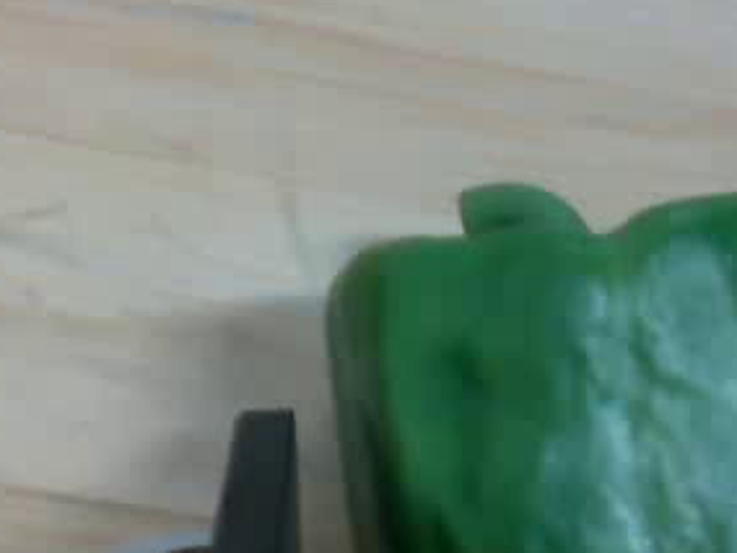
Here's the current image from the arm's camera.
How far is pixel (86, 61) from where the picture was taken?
roughly 8.7 inches

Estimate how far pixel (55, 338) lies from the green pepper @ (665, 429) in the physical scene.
roughly 3.5 inches

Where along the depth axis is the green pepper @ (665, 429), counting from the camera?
roughly 6.2 inches

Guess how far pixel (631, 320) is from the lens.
roughly 6.4 inches

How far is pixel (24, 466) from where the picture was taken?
roughly 8.1 inches

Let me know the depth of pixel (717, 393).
roughly 6.3 inches

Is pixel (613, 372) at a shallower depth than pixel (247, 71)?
yes

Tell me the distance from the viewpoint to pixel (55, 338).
roughly 8.3 inches

